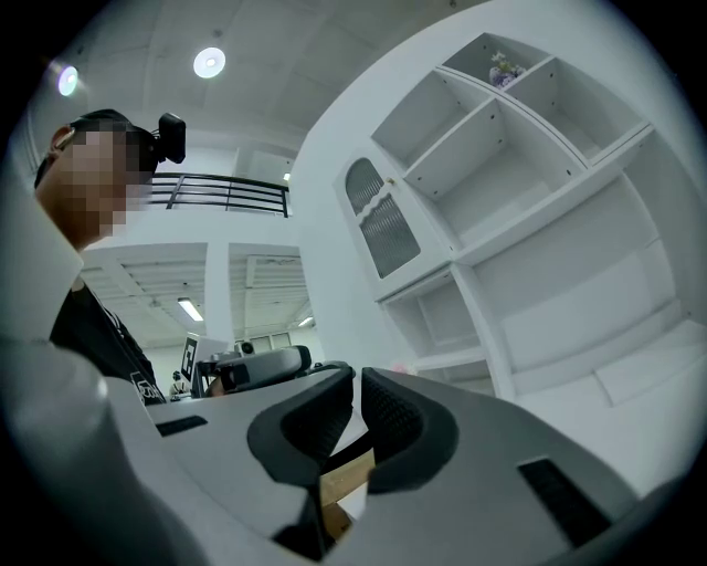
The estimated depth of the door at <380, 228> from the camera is 57.9 cm.
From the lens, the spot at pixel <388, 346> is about 91.4 cm away.
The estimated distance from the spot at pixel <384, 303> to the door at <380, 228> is 27.0 cm.
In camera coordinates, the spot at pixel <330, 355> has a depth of 146.2 cm.
